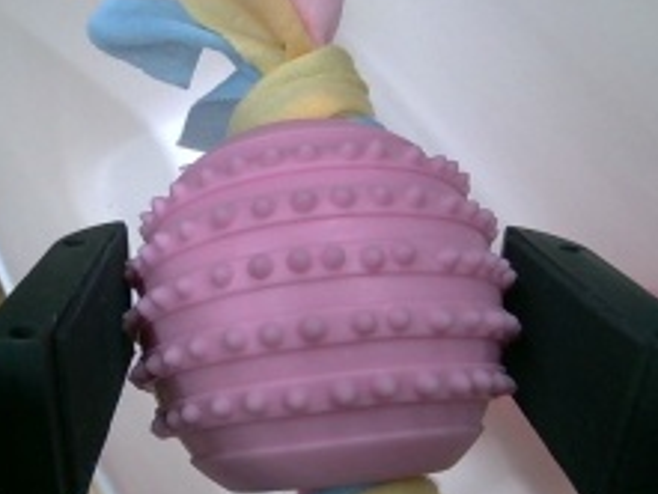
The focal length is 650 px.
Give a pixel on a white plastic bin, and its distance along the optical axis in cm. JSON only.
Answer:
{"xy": [599, 84], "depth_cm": 21.8}

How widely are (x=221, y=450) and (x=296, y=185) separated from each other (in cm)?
3.3

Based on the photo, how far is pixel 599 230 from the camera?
0.815ft

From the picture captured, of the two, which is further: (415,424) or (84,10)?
(84,10)

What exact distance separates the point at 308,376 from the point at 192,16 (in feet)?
0.211

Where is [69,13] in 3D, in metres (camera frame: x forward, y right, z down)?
(0.246, -0.102, -0.092)

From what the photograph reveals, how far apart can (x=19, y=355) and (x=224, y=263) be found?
0.025 metres

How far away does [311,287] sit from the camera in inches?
2.99

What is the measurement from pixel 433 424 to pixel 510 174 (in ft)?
0.704

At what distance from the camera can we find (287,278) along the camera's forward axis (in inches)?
2.97

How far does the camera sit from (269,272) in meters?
0.075

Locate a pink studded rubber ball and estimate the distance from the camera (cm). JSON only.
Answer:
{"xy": [323, 308], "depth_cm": 7.5}

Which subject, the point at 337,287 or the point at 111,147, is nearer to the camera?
the point at 337,287

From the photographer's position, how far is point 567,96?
0.233 metres

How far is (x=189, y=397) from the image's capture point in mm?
78

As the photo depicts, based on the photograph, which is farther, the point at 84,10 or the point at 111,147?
the point at 111,147

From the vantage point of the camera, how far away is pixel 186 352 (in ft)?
0.251

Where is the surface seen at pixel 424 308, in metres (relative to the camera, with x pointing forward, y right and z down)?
(0.078, 0.011, 0.007)

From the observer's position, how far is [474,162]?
292 millimetres
